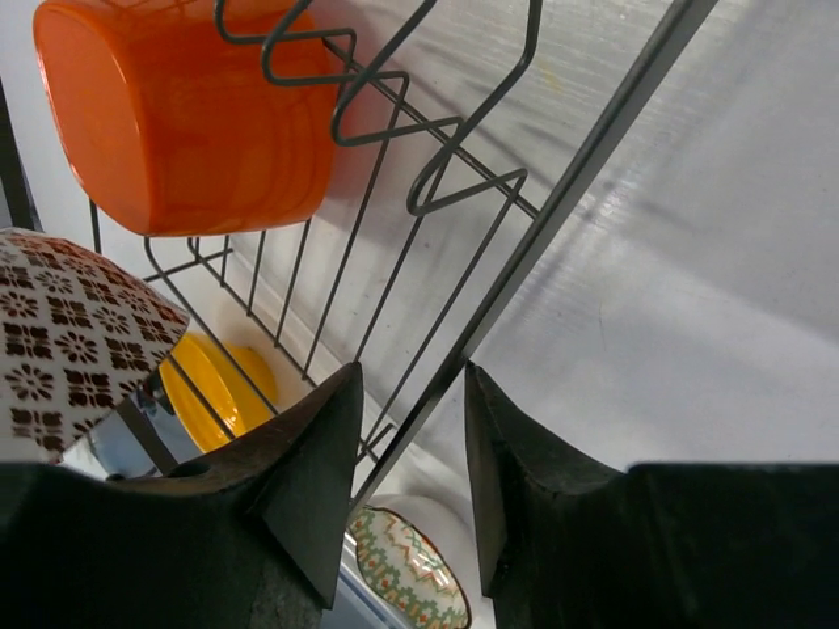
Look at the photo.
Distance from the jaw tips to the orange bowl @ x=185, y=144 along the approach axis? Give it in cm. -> Close to 8.2 centimetres.
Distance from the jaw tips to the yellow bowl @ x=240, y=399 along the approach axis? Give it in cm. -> Close to 9.9 centimetres.
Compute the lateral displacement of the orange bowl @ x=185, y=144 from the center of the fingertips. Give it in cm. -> It comes to 8.3 centimetres left.
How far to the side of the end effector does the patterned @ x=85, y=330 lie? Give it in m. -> Estimate: 0.078 metres left.
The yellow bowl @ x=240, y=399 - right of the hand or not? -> no
